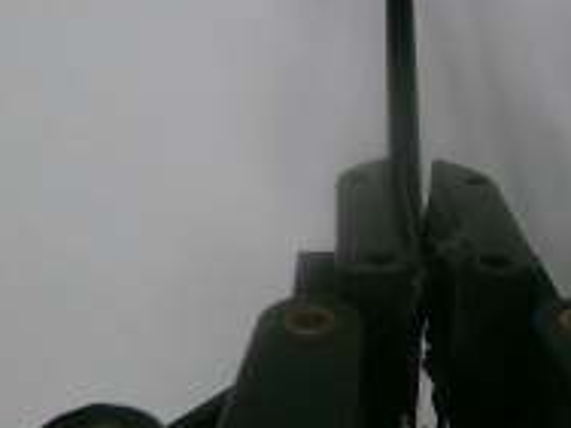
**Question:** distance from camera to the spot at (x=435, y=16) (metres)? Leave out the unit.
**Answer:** 0.178

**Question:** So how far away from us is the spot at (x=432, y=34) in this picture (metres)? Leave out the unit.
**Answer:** 0.177

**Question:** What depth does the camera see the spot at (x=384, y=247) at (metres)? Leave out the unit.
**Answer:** 0.081

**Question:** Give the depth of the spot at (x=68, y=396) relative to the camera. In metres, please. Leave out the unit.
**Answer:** 0.178

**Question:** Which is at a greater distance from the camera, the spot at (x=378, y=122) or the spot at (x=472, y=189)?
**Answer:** spot at (x=378, y=122)

